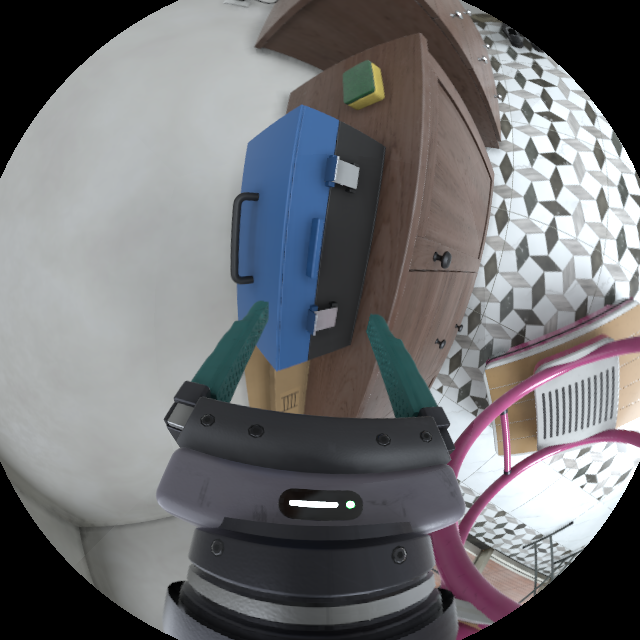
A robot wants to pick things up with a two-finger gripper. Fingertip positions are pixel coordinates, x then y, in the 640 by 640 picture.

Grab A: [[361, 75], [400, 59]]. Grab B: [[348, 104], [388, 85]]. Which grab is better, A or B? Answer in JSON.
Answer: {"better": "B", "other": "finger_hits_object"}

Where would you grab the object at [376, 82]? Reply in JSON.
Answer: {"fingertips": [[349, 110], [387, 95]]}

